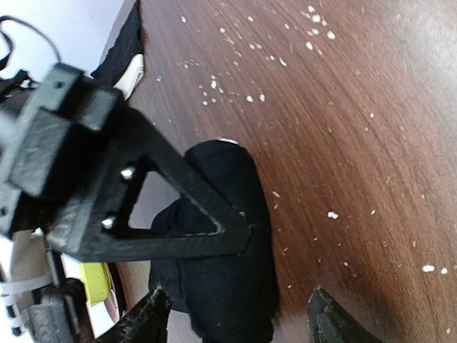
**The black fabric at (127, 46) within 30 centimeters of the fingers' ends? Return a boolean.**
false

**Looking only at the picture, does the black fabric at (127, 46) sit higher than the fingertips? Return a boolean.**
true

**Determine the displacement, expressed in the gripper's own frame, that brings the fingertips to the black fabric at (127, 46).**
left: 17.6 centimeters, then up: 14.8 centimeters, then forward: 31.3 centimeters

